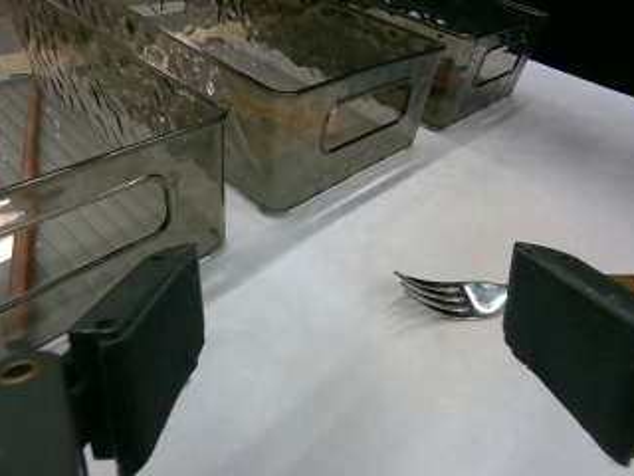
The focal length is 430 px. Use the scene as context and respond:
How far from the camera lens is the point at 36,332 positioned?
0.167 meters

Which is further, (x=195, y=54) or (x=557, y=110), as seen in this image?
(x=557, y=110)

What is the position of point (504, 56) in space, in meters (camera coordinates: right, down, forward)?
(0.161, -0.156, 0.366)

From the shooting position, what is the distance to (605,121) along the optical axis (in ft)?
1.387

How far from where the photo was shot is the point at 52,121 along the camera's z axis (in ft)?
0.974

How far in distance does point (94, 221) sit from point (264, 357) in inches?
3.42

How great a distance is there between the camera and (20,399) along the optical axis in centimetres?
5.6

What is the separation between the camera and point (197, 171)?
0.606 ft

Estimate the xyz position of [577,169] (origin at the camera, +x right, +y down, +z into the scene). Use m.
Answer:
(0.211, -0.055, 0.345)

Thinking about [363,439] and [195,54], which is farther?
[195,54]

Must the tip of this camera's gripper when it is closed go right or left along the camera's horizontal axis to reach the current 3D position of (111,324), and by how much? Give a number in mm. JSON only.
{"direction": "left", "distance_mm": 43}

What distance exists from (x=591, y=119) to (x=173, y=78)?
40.9 centimetres

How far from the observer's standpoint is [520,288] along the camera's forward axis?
91mm

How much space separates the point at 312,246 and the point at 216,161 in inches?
2.96

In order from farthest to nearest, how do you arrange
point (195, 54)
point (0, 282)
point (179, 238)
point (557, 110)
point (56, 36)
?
1. point (557, 110)
2. point (56, 36)
3. point (195, 54)
4. point (179, 238)
5. point (0, 282)

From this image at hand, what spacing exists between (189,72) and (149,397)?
21.4 centimetres

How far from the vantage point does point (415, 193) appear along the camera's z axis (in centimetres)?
29.0

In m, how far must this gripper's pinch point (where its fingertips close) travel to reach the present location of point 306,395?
0.084

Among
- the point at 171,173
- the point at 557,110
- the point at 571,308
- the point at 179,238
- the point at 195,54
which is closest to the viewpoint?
the point at 571,308

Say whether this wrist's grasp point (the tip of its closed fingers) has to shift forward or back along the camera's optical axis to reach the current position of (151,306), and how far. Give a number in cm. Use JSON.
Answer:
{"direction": "back", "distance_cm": 4.0}

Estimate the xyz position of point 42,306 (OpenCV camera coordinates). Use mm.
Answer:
(-104, 26, 163)

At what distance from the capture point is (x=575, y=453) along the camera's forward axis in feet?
0.553

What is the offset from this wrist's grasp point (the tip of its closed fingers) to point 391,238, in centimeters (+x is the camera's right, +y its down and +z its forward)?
(3.3, -0.7, 13.9)

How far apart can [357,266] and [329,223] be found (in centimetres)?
3.7

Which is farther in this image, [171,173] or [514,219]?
[514,219]

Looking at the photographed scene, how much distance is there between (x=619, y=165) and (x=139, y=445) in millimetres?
416

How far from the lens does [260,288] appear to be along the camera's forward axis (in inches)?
8.37
